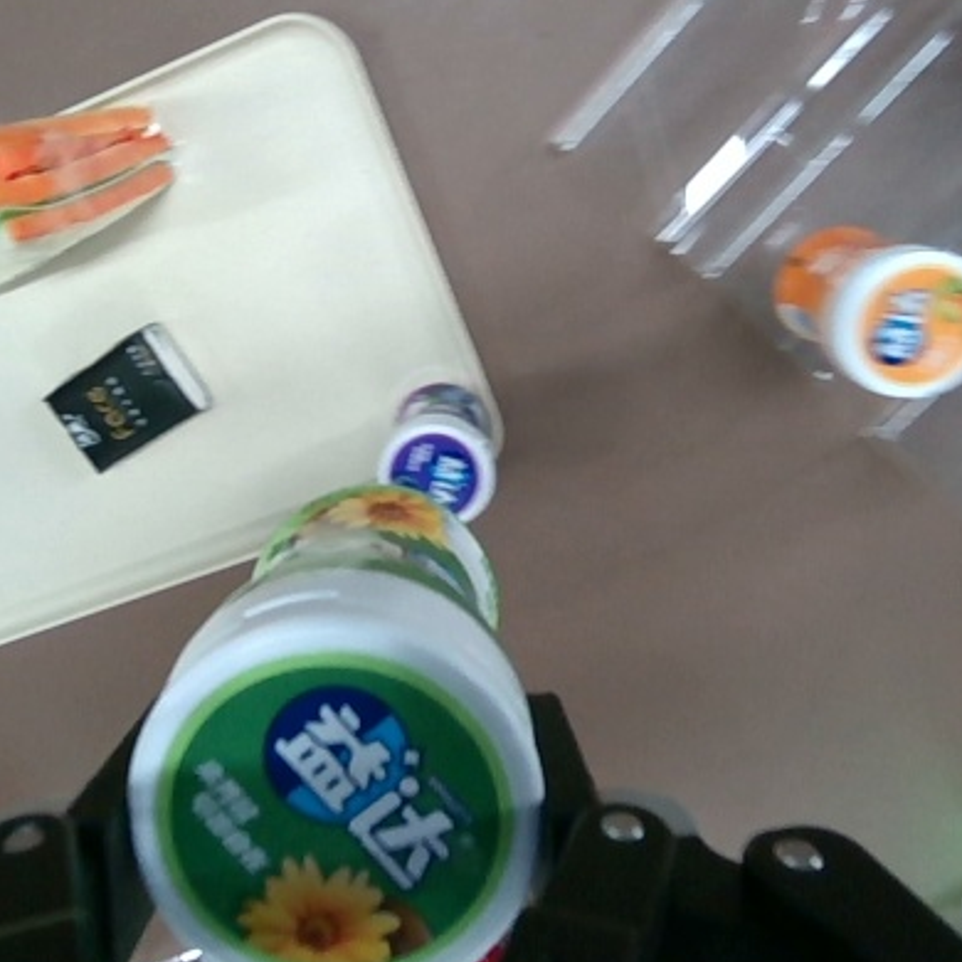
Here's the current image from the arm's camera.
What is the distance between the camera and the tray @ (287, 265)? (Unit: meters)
0.519 m.
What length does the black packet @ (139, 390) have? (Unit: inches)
3.0 in.
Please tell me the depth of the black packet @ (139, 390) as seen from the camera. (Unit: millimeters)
513 mm.
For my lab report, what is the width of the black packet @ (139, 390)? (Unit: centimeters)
5.2 cm.
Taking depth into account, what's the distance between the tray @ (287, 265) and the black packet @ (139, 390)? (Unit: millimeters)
105 mm.
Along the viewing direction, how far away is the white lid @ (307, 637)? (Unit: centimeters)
11.6 cm.
